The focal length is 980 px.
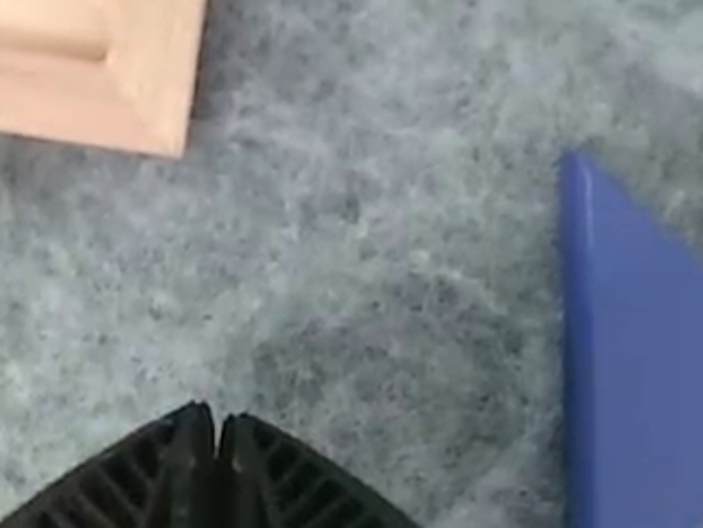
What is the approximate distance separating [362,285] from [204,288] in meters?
0.021

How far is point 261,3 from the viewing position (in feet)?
0.414

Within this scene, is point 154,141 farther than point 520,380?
No

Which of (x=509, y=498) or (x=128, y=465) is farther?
(x=509, y=498)

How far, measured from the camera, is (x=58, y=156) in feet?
0.412

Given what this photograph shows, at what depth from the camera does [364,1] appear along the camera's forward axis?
12.8cm

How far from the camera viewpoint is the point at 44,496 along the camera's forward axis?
4.16 inches

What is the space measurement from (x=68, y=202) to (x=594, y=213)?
0.068 meters

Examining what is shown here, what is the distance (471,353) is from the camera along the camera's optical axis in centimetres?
13.9

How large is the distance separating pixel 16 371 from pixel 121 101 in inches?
1.56

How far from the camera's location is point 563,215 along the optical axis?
13.5 cm

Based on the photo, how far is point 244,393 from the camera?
0.443ft

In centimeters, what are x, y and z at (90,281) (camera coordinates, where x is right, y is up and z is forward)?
(-3.5, -0.2, 12.9)

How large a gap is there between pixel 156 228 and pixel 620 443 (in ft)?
0.223

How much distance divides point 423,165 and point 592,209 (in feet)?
0.074

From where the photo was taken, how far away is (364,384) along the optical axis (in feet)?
0.451

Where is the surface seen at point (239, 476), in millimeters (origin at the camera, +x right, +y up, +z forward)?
(-13, -25, 114)

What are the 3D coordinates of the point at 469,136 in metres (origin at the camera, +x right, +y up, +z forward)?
(0.016, 0.017, 0.134)

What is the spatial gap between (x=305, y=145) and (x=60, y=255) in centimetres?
3.5

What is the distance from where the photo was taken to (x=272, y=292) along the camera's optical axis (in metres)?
0.133
